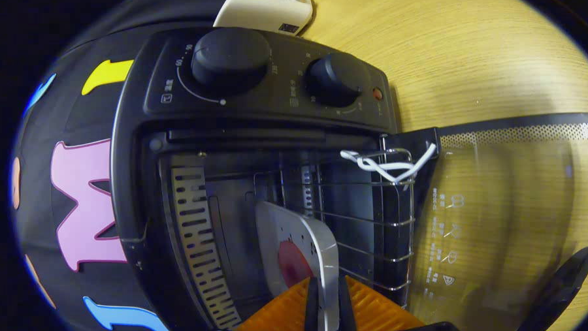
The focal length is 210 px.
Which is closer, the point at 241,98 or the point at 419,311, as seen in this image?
the point at 241,98

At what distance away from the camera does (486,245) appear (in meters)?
0.087

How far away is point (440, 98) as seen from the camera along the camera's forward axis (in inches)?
5.14

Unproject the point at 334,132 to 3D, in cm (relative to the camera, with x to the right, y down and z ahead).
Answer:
(2.3, -2.2, 11.7)

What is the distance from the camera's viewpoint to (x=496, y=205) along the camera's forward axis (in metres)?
0.087

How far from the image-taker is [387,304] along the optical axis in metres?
0.074

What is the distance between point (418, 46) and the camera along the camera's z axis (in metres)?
0.142

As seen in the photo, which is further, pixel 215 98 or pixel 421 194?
pixel 421 194

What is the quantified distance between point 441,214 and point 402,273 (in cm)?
5.9

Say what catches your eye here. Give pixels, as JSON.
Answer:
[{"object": "black toaster oven", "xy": [163, 145]}, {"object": "white plate", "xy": [307, 245]}, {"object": "wire rack", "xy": [374, 224]}, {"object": "pale wooden table", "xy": [477, 42]}, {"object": "glass door", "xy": [509, 211]}, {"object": "white cord", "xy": [389, 166]}]

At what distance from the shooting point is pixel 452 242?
0.366ft

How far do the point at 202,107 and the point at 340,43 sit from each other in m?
0.249

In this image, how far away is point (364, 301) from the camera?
8.1cm

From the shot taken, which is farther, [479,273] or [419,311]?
[419,311]

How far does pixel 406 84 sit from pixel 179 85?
0.176m

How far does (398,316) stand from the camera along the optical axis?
0.061m

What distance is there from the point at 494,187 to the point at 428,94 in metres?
0.101

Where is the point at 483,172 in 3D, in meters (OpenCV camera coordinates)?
(0.126, 0.001, 0.099)
